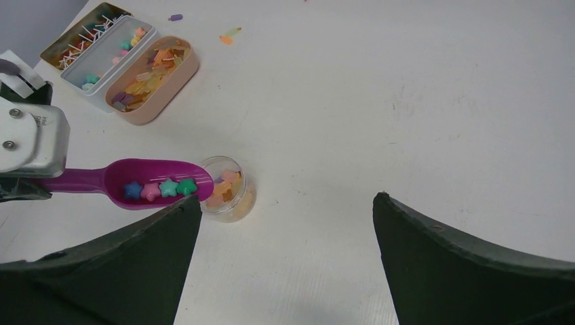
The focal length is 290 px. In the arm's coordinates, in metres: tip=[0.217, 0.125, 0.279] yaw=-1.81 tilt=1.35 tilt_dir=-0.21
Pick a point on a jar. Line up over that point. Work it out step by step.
Jar: pixel (226, 211)
Going straight down, the gripper lands at: (318, 268)
Offset right in the picture ≈ -0.117 m
Offset up in the picture ≈ 0.070 m
Picture right, in the arm's axes = (cos(yaw), sin(yaw)) = (cos(-1.81), sin(-1.81)) = (-0.237, -0.972)
Picture up, in the arm's axes = (-sin(yaw), cos(yaw)) = (0.972, -0.237)
Move = offset right × picture right + offset up × picture up = -0.117 × (-0.237, -0.972) + 0.070 × (0.972, -0.237) = (0.096, 0.097) m
Target = tip + move = (0.217, 0.125) + (0.096, 0.097) = (0.313, 0.222) m
Length of the move = √(0.096² + 0.097²) = 0.136 m
Lined up before the move (within 0.02 m)? 0.136 ≥ 0.02, so no
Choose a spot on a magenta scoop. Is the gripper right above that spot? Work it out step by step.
Magenta scoop: pixel (104, 181)
Going straight down, the gripper lands at: (318, 268)
Offset right in the picture ≈ -0.211 m
Offset up in the picture ≈ 0.071 m
Picture right, in the arm's axes = (cos(yaw), sin(yaw)) = (cos(-1.81), sin(-1.81)) = (-0.237, -0.972)
Picture up, in the arm's axes = (-sin(yaw), cos(yaw)) = (0.972, -0.237)
Move = offset right × picture right + offset up × picture up = -0.211 × (-0.237, -0.972) + 0.071 × (0.972, -0.237) = (0.119, 0.188) m
Target = tip + move = (0.217, 0.125) + (0.119, 0.188) = (0.336, 0.313) m
Length of the move = √(0.119² + 0.188²) = 0.222 m
Lined up (within 0.02 m)? 0.222 ≥ 0.02, so no
